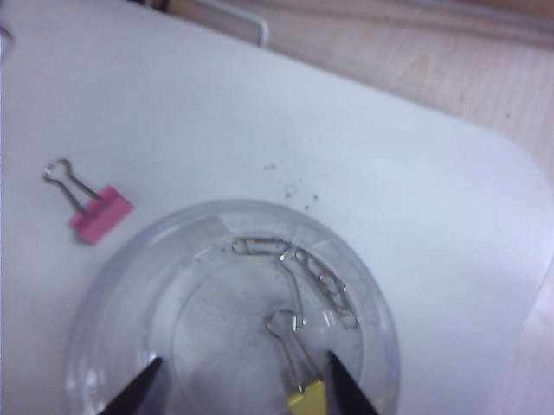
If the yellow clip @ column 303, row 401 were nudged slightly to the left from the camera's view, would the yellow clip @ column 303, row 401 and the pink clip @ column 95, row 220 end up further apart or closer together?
Closer together
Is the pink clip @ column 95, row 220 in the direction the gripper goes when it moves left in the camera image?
Yes
